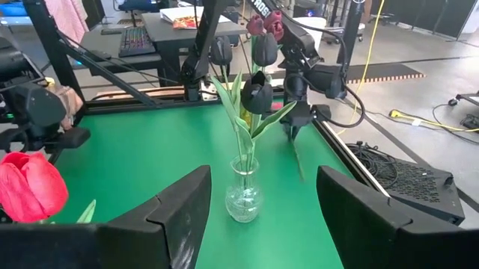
the leaf @ (273, 119) from gripper fingertips	0.20 m
